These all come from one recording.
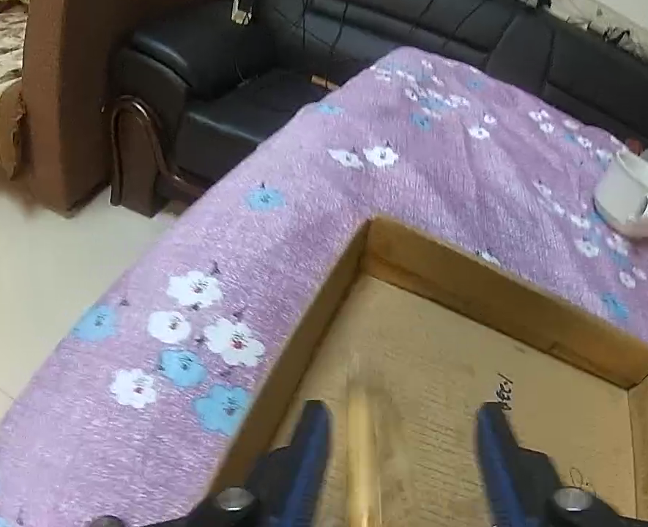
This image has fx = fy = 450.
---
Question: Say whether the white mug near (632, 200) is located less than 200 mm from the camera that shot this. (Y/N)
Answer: N

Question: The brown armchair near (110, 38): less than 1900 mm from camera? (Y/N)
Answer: Y

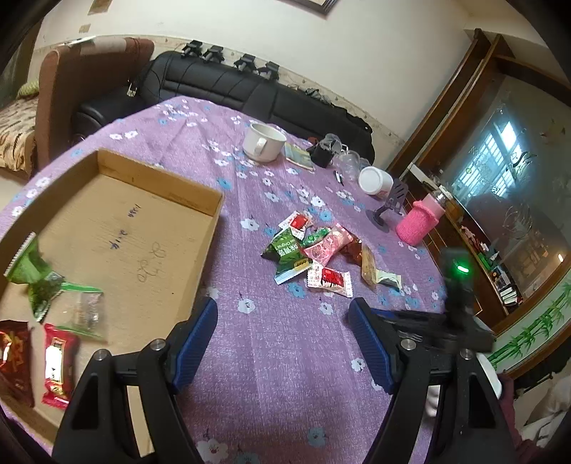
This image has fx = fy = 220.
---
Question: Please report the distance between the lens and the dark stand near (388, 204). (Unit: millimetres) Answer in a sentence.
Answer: Measured from the camera, the dark stand near (388, 204) is 487 mm away.

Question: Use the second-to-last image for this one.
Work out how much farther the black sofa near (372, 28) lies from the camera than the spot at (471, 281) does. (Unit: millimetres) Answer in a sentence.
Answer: Seen from the camera, the black sofa near (372, 28) lies further off than the spot at (471, 281) by about 1056 mm.

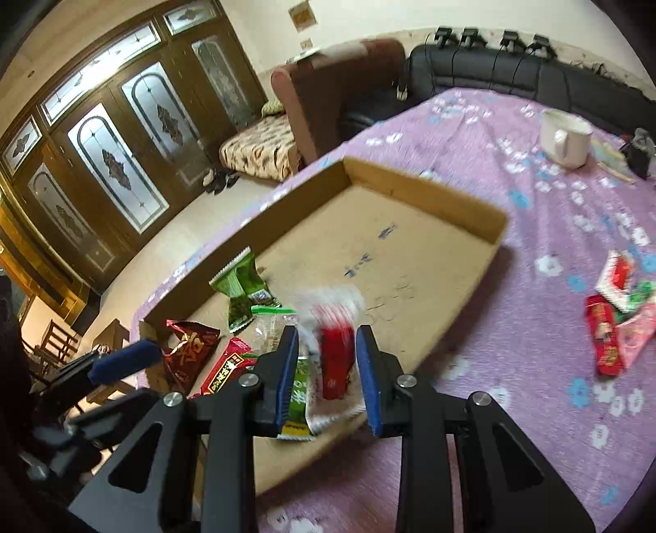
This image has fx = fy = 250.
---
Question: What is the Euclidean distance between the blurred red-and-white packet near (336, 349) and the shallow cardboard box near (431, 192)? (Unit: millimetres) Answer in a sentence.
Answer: The blurred red-and-white packet near (336, 349) and the shallow cardboard box near (431, 192) sit about 170 mm from each other.

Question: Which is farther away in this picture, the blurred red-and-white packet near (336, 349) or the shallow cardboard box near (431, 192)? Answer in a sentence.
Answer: Comparing the blurred red-and-white packet near (336, 349) with the shallow cardboard box near (431, 192), the object at greater depth is the shallow cardboard box.

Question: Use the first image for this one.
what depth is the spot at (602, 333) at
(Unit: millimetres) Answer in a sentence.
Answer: The camera sees the spot at (602, 333) at a depth of 214 mm.

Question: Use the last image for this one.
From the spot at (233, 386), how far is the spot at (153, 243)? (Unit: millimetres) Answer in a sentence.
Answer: Measured point to point, the spot at (233, 386) and the spot at (153, 243) are 3000 mm apart.

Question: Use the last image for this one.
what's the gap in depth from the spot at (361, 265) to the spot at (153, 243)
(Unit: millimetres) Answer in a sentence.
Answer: From the viewpoint, the spot at (153, 243) is farther than the spot at (361, 265) by approximately 2143 mm.

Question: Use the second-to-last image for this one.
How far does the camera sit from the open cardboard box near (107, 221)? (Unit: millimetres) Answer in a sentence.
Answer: The open cardboard box near (107, 221) sits 182 mm from the camera.

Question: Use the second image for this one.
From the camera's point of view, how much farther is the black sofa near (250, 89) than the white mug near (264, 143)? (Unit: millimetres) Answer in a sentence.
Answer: The offset in depth of the black sofa near (250, 89) relative to the white mug near (264, 143) is 789 mm.

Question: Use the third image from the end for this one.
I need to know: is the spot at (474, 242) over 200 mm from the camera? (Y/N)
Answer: Y

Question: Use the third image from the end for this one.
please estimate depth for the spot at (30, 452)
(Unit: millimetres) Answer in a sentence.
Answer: Judging by eye, the spot at (30, 452) is 133 mm from the camera.

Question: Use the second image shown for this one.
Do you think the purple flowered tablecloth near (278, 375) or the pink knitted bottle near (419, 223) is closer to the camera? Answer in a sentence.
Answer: Between the purple flowered tablecloth near (278, 375) and the pink knitted bottle near (419, 223), the lens is nearest to the purple flowered tablecloth.

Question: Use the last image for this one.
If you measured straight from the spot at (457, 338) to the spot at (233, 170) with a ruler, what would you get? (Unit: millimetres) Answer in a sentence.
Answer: Taking depth into account, the spot at (457, 338) and the spot at (233, 170) are 2812 mm apart.

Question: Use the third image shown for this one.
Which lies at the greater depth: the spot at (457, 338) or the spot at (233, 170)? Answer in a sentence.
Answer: Of the spot at (457, 338) and the spot at (233, 170), the one sitting further away is the spot at (233, 170).

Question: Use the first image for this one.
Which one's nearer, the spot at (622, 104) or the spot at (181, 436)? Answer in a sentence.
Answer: Comparing the spot at (622, 104) with the spot at (181, 436), the nearer to the camera is the spot at (181, 436).

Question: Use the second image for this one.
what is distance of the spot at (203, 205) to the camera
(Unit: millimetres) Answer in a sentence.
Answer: The distance from the camera to the spot at (203, 205) is 257 mm.

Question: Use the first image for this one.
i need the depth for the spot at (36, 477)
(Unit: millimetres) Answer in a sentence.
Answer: From where the picture was taken, the spot at (36, 477) is about 127 mm away.

